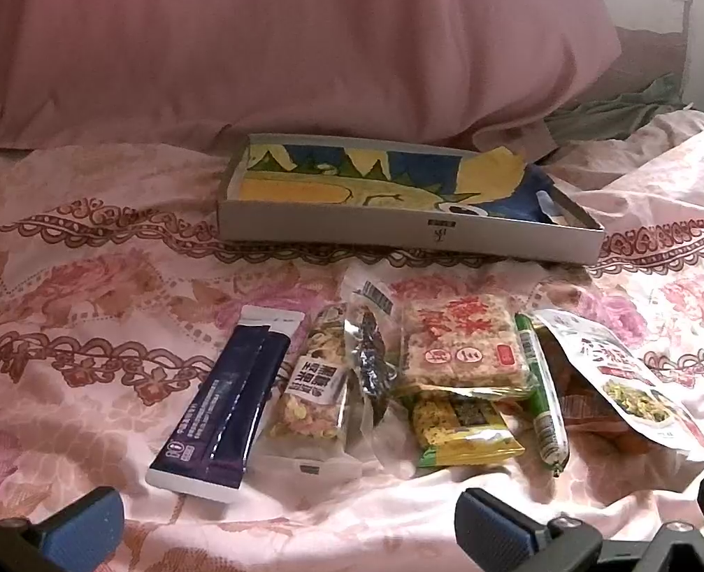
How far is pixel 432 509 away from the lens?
0.223 meters

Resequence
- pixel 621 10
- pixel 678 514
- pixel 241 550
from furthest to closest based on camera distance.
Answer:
pixel 621 10
pixel 678 514
pixel 241 550

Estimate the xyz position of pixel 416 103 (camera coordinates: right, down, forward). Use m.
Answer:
(0.093, -0.256, 0.692)

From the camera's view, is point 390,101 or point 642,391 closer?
point 642,391

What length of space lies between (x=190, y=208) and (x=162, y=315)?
0.157 m

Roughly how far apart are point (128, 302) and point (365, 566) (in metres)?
0.256

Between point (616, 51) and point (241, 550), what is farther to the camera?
point (616, 51)

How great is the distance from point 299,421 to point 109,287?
0.206 meters

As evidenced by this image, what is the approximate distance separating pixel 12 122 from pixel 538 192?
0.731 m

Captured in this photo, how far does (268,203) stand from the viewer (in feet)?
1.339

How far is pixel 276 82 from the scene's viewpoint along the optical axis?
0.691m

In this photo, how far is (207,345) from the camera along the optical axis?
329 mm

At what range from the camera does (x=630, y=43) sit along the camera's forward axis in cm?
83.1

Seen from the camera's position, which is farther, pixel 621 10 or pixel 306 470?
pixel 621 10

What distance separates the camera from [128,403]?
0.269 metres

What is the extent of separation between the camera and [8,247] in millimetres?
373

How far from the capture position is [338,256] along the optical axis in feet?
1.417

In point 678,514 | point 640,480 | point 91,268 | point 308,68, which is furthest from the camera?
point 308,68

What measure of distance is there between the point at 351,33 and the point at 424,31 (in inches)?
4.18

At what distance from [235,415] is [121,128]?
0.560 m

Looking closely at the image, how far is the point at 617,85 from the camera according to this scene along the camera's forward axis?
0.870 m

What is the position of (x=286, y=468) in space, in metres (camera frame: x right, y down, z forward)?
(-0.031, 0.089, 0.241)

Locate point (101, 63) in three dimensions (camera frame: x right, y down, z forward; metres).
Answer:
(-0.346, -0.336, 0.639)
